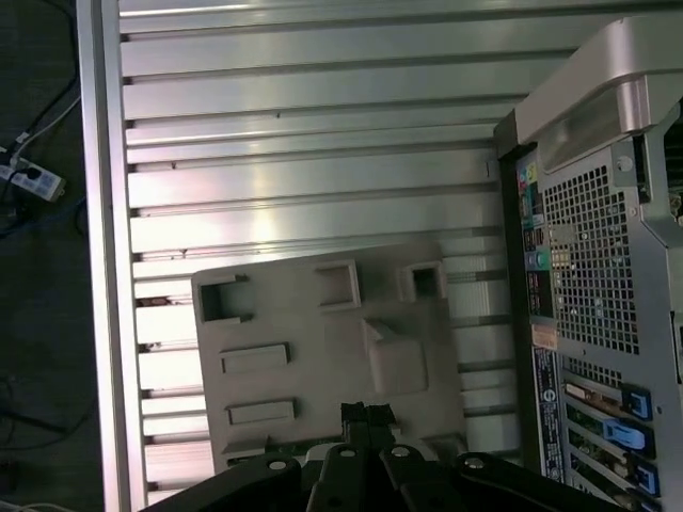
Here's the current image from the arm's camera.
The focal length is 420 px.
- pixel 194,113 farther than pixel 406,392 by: 147 mm
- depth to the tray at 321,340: 360 mm
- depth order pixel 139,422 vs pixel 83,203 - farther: pixel 83,203
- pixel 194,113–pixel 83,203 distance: 1007 mm
